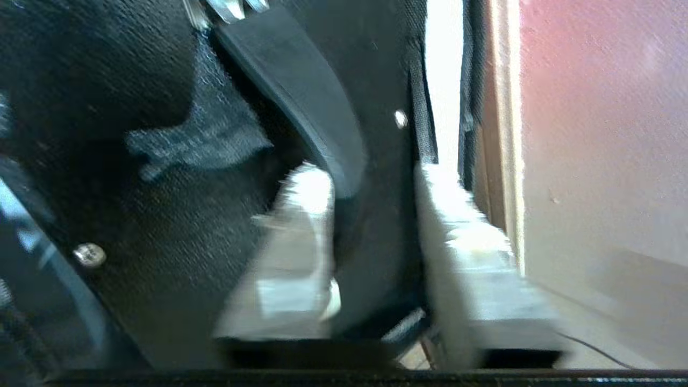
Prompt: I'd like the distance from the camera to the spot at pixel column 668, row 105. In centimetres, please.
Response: 26.9cm

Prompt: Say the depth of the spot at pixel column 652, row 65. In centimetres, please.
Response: 26.1cm

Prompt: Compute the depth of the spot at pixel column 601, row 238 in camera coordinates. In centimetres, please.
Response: 39.1cm

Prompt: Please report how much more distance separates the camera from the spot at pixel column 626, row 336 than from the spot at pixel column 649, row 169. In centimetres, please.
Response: 14.7cm

